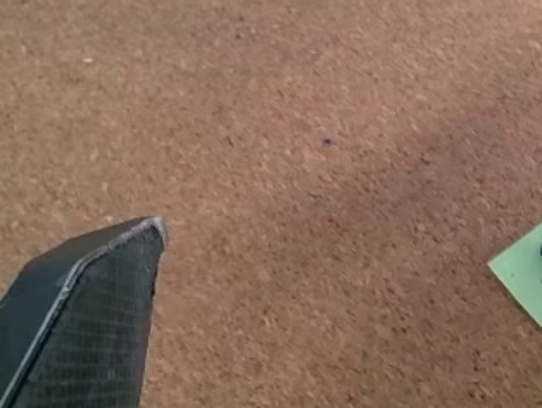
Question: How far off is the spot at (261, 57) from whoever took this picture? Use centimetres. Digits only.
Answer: 24.5

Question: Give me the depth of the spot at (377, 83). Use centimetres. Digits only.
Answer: 23.3

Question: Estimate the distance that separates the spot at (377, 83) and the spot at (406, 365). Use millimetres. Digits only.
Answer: 98

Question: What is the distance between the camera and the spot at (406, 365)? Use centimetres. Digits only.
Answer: 18.6

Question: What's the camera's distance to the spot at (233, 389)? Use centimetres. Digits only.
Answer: 18.9

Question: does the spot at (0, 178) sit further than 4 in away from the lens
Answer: yes

